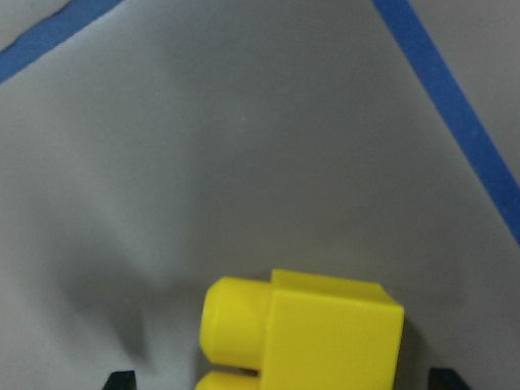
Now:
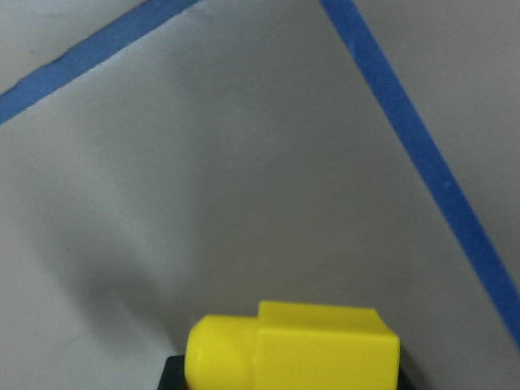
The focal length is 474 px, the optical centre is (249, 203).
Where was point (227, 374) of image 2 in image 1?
moved
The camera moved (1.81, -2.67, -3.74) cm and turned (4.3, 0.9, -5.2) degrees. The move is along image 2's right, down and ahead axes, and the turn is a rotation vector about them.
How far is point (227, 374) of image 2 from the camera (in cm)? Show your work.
Same point in image 1: it moved, so can't triangulate
Depth by eye ≈ 13.8 cm
